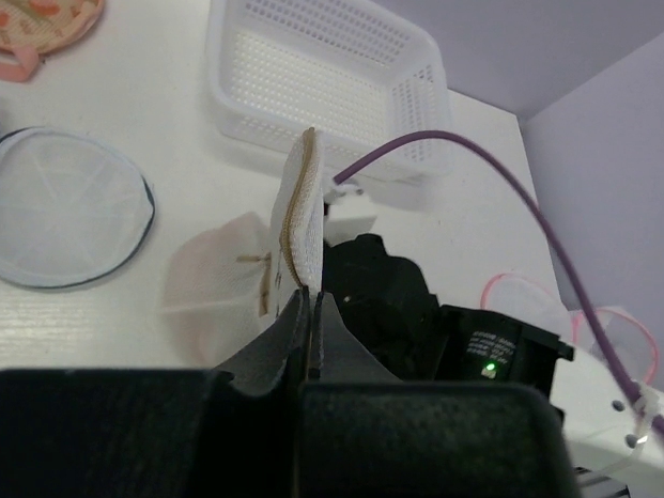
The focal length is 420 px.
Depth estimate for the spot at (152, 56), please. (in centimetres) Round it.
53
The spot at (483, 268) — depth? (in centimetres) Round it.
71
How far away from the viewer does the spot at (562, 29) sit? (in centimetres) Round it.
70
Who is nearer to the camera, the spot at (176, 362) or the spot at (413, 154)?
spot at (176, 362)
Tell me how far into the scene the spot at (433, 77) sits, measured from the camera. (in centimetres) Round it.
64
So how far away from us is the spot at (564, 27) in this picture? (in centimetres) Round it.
69
